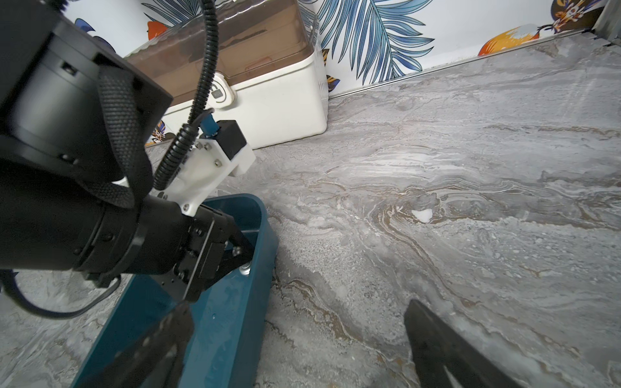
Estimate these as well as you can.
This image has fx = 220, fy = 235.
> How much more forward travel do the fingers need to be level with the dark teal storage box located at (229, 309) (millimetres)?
110 mm or so.
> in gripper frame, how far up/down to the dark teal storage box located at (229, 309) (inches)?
It's 5.9 in down.
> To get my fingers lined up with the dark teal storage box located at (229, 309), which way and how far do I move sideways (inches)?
Close to 3.4 in left.
